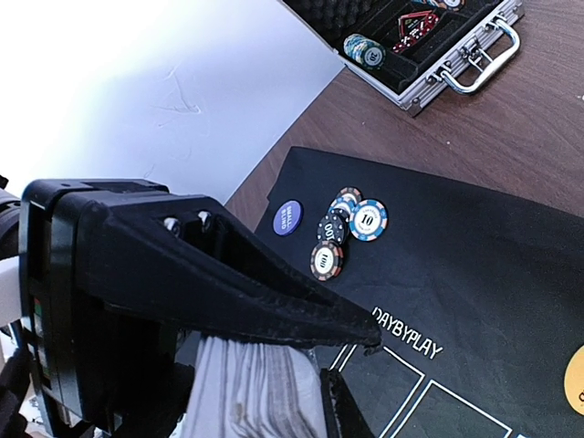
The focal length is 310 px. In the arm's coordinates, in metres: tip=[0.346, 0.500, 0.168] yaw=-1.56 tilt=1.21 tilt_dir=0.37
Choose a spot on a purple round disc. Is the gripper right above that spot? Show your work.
Purple round disc: pixel (288, 216)
Spot straight below the gripper: (301, 382)
Error right in the image ≈ -0.143 m
Error up in the image ≈ 0.224 m
Image right, in the arm's axes = (cos(yaw), sin(yaw)) = (cos(-1.56), sin(-1.56)) = (0.011, -1.000)
Image up, in the arm's axes = (-sin(yaw), cos(yaw)) = (1.000, 0.011)
Move = error right × image right + error up × image up = -0.143 × (0.011, -1.000) + 0.224 × (1.000, 0.011) = (0.222, 0.145) m
Target = tip + move = (0.346, 0.500) + (0.222, 0.145) = (0.568, 0.645) m
Distance to move = √(0.222² + 0.145²) = 0.265 m
Lined up (within 0.02 m)? 0.265 ≥ 0.02, so no
